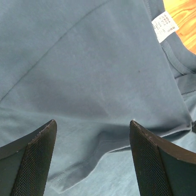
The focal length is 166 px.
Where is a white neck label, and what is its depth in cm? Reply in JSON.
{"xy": [164, 26], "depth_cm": 19.7}
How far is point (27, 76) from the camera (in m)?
0.160
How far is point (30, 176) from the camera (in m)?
0.088
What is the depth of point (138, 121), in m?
0.204
